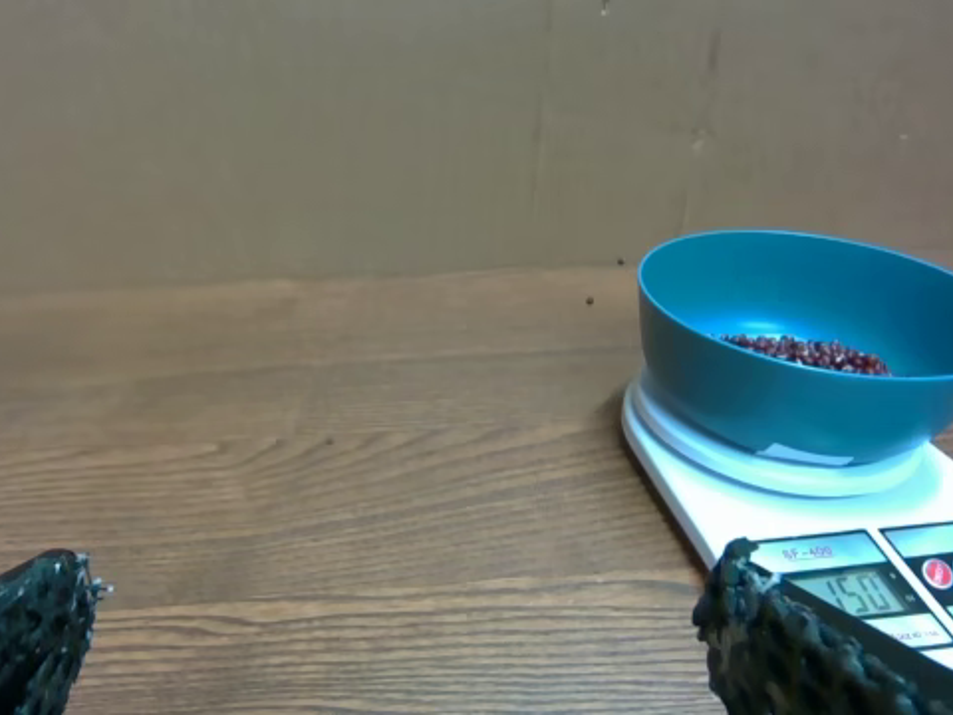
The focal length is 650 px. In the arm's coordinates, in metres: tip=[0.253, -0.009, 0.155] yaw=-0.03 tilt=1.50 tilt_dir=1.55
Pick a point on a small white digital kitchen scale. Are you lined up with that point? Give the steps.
Small white digital kitchen scale: at (890, 535)
Going straight down, the gripper lands: below the picture
Gap right in the picture ≈ 0.220 m
Gap up in the picture ≈ 0.148 m
Picture right, in the arm's axes = (cos(yaw), sin(yaw)) = (cos(-0.03), sin(-0.03)) = (1.000, -0.030)
Picture up, in the arm's axes = (-sin(yaw), cos(yaw)) = (0.030, 1.000)
Move = gap right · picture right + gap up · picture up = 0.220 · (1.000, -0.030) + 0.148 · (0.030, 1.000) = (0.224, 0.141) m
Target = tip + move = (0.253, -0.009) + (0.224, 0.141) = (0.477, 0.132) m
Length of the move = √(0.224² + 0.141²) = 0.265 m
Lined up (within 0.02 m)? 0.265 ≥ 0.02, so no
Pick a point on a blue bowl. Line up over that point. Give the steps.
Blue bowl: at (807, 286)
Going straight down, the gripper lands: below the picture
Gap right in the picture ≈ 0.243 m
Gap up in the picture ≈ 0.296 m
Picture right, in the arm's axes = (cos(yaw), sin(yaw)) = (cos(-0.03), sin(-0.03)) = (1.000, -0.030)
Picture up, in the arm's axes = (-sin(yaw), cos(yaw)) = (0.030, 1.000)
Move = gap right · picture right + gap up · picture up = 0.243 · (1.000, -0.030) + 0.296 · (0.030, 1.000) = (0.252, 0.289) m
Target = tip + move = (0.253, -0.009) + (0.252, 0.289) = (0.505, 0.280) m
Length of the move = √(0.252² + 0.289²) = 0.383 m
Lined up before moving (within 0.02 m)? 0.383 ≥ 0.02, so no
